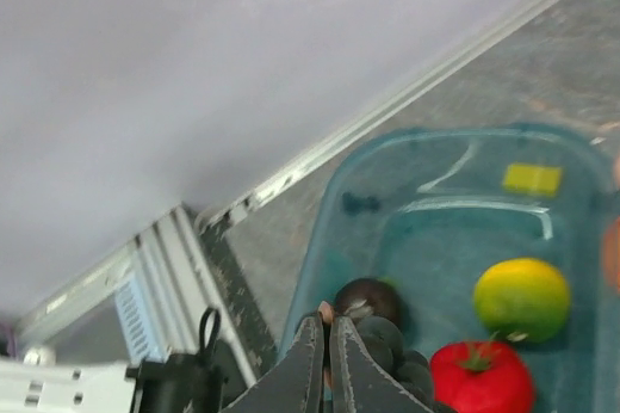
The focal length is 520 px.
Query: How wide is the green fruit near (520, 291) where the fingers would close on it (mm)?
Result: 73 mm
Query: From where this photo was taken, how far away is the dark round fruit near (366, 297) (mm)?
Result: 452 mm
Query: How far is the dark round fruit near (366, 297) to the green fruit near (520, 291) (mm)?
Result: 128 mm
